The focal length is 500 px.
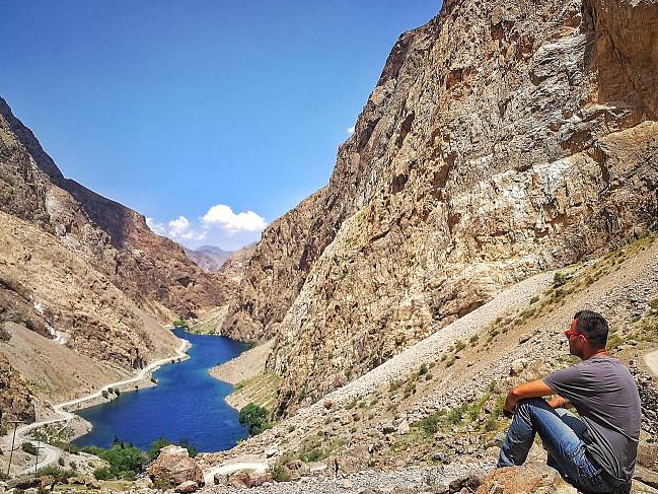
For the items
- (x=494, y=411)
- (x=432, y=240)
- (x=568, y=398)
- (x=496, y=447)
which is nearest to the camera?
(x=568, y=398)

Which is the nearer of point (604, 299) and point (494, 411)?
point (494, 411)

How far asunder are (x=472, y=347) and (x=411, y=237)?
13972 mm

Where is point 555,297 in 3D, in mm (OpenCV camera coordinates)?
(9333, 2096, 20548)

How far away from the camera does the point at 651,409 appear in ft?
32.4

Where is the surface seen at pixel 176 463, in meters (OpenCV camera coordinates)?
(-4.62, 6.56, 15.02)

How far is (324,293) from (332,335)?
576 centimetres

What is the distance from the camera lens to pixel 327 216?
7841 centimetres

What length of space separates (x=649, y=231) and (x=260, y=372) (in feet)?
155

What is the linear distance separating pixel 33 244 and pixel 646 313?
81167 millimetres

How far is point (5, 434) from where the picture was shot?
1331 inches

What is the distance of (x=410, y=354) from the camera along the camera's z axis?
25.2 metres

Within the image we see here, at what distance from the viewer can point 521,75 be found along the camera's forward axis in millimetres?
30810

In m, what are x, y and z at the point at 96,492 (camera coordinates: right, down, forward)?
(-6.25, 6.61, 13.31)

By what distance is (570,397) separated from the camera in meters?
4.24

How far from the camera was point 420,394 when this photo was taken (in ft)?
63.2

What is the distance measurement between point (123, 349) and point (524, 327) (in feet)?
226

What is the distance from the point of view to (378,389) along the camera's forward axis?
23.5m

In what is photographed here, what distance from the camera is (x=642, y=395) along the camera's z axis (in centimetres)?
1024

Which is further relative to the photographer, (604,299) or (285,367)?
(285,367)

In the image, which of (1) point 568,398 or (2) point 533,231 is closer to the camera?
(1) point 568,398

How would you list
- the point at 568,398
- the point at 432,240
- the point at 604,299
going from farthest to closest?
the point at 432,240 → the point at 604,299 → the point at 568,398

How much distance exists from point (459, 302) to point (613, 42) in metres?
16.2
